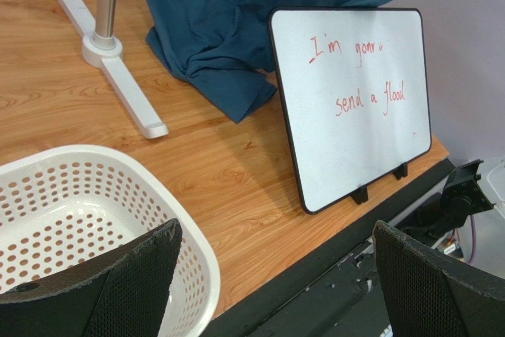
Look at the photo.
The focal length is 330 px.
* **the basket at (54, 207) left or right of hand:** left
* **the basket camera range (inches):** 14.8
